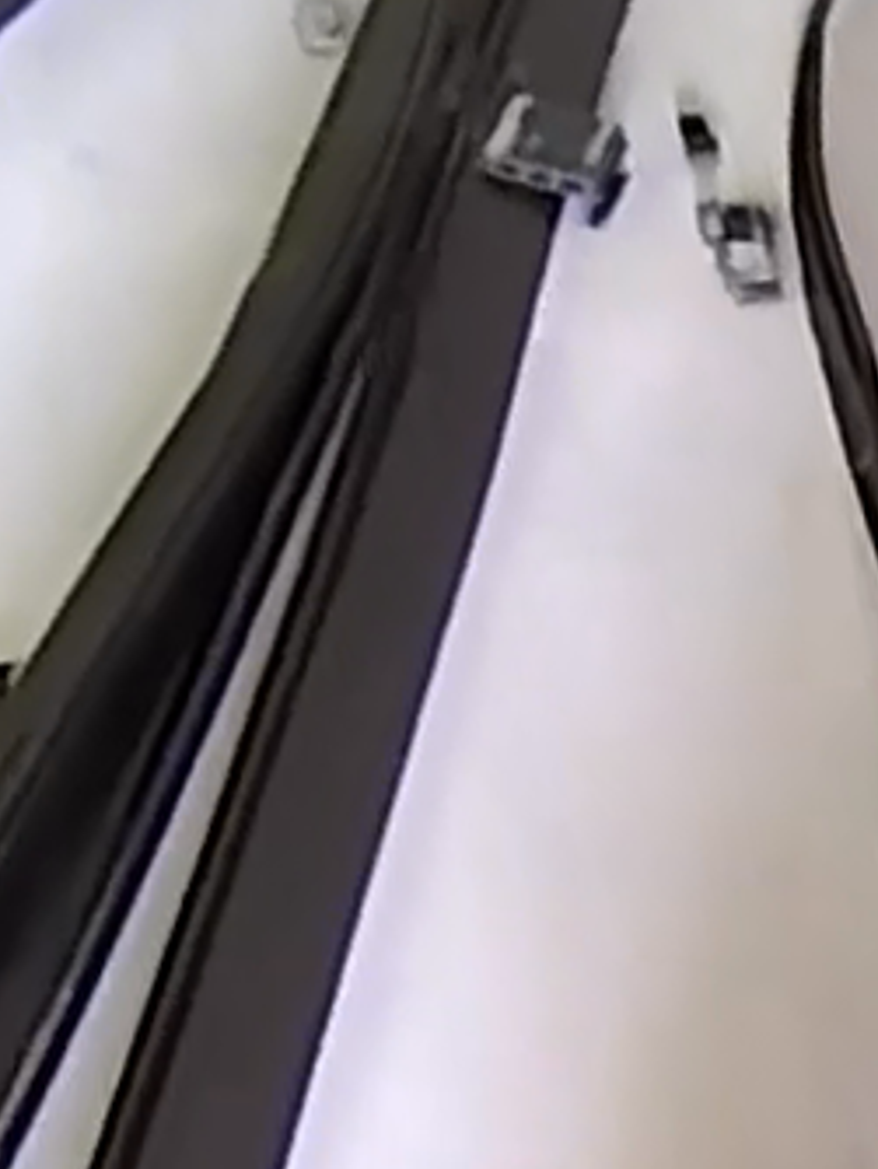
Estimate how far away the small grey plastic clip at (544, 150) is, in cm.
54.3
